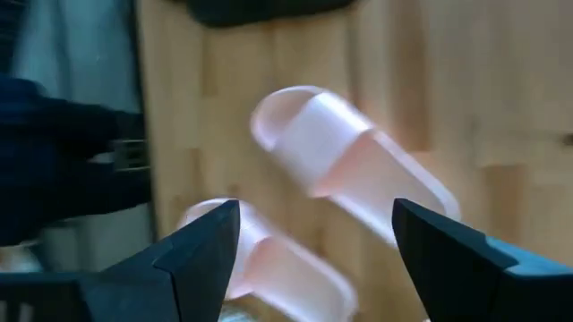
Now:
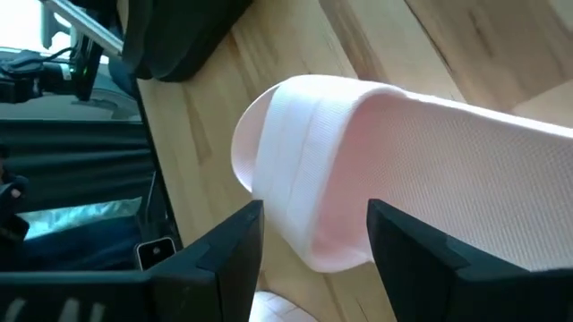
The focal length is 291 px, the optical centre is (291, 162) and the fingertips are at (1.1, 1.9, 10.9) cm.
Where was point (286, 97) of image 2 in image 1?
[325, 108]
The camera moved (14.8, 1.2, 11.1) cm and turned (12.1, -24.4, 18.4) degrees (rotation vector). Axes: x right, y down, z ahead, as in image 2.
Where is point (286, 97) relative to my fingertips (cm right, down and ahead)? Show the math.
In image 1: (325, 108)
Lens distortion: small
Corrected for the turn = (325, 108) rotated by (-12.1, 24.4, -18.4) degrees = (450, 136)
Shift in x = 450 - 286 = 164 px
Pixels from centre = 450 - 291 = 159 px
Depth = (focal length × move right - pixels from centre × move ahead) / shift = (291 × 14.8 - 159 × 11.1) / 164 = (4306.8 - 1764.9) / 164 = 2541.9 / 164 = 15.5 cm
Right of the camera = (x - centre x) × depth / focal length = (286 - 291) × 15.5 / 291 = -0.3 cm
Down from the camera = (y - centre y) × depth / focal length = (97 - 162) × 15.5 / 291 = -3.5 cm
From the fingertips = (right, down, depth) - fingertips = (-0.3, -3.5, 15.5) - (1.1, 1.9, 10.9) = (-1.4, -5.4, 4.6) cm
Between the fingers? no
